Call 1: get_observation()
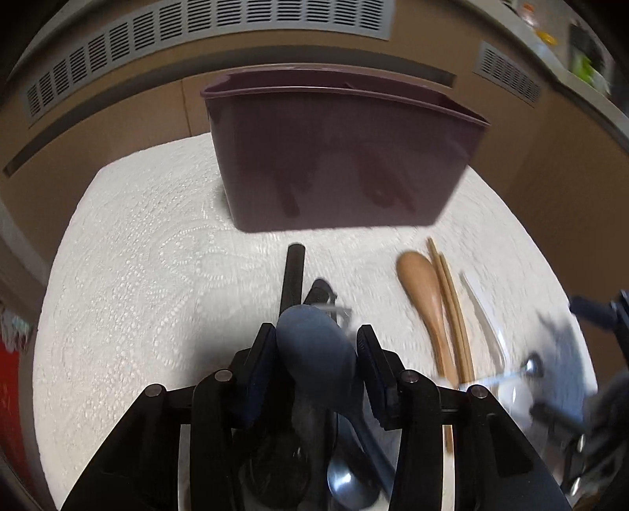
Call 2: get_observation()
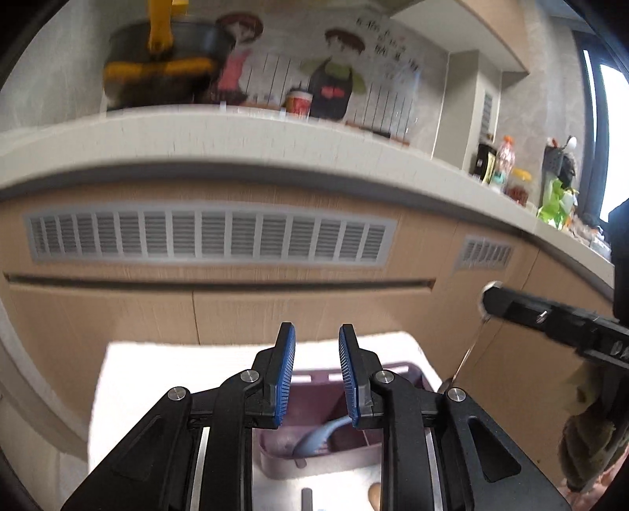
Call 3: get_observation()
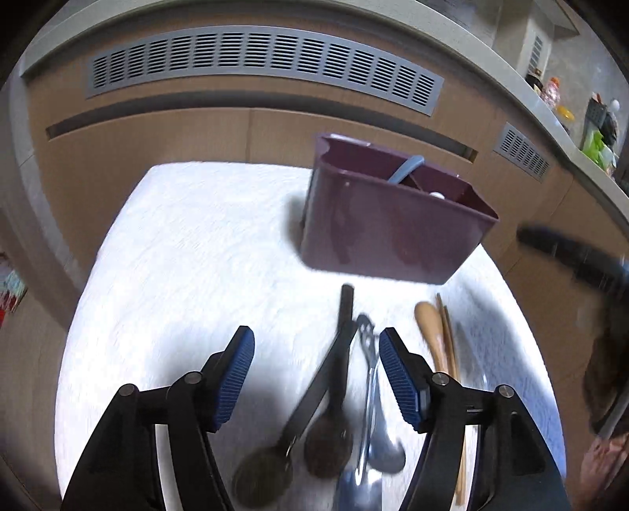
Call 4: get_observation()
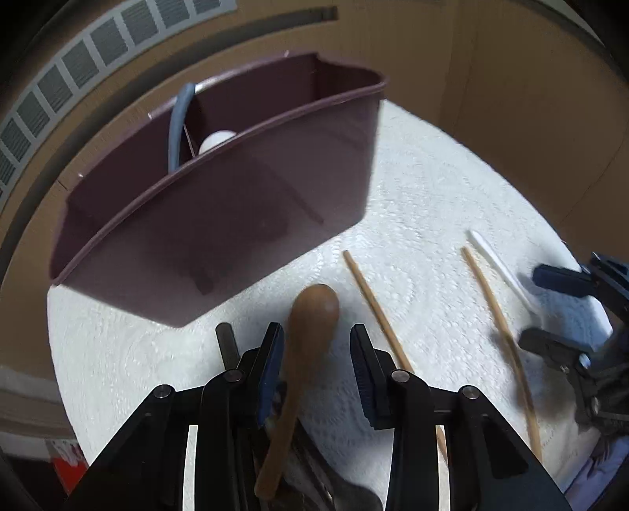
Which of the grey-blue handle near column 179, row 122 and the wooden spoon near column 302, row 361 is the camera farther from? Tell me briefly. The wooden spoon.
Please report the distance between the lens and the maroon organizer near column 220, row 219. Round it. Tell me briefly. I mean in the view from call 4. Roughly 9 centimetres from the viewpoint.
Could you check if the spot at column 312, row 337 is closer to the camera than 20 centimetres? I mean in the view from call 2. No
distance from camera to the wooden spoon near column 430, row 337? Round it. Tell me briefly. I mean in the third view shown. It's 20 centimetres away.
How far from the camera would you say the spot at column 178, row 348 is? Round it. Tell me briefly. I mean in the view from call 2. It's 32 centimetres away.
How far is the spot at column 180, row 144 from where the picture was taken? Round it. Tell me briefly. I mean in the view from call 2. About 19 centimetres from the camera.
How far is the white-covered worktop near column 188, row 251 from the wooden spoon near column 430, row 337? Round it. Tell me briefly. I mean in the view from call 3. Roughly 24 centimetres.
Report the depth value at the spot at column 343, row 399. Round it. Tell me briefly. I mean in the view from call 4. 13 centimetres or so.
